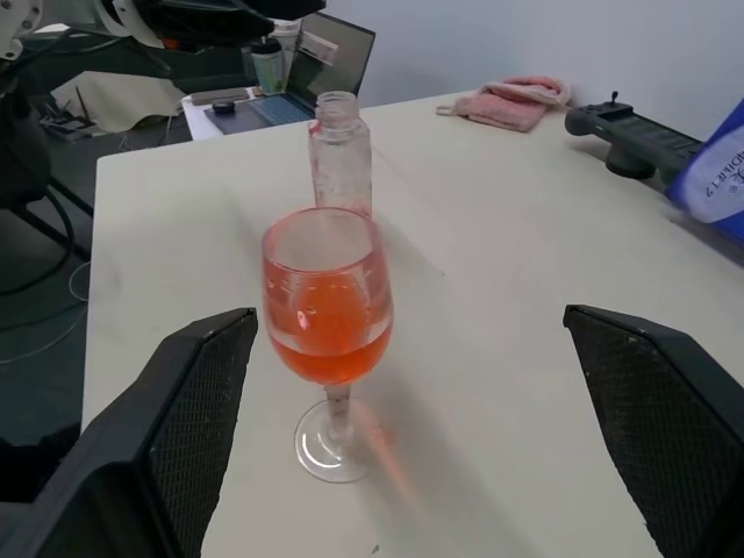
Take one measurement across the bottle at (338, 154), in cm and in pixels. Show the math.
Physical size ≈ 5.3 cm
Edge pixels: (311, 155), (370, 154)
Size in the image = √((370 − 311)² + (155 − 154)²) = 59 px
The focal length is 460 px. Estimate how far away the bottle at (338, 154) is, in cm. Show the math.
Distance = focal length × physical size / size in the image = 460 × 5.3 / 59 = 41.3 cm
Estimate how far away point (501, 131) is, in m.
0.720
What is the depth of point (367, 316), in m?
0.214
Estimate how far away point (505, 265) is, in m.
0.463
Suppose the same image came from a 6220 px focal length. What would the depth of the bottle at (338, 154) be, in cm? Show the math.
Distance = focal length × physical size / size in the image = 6220 × 5.3 / 59 = 558.7 cm
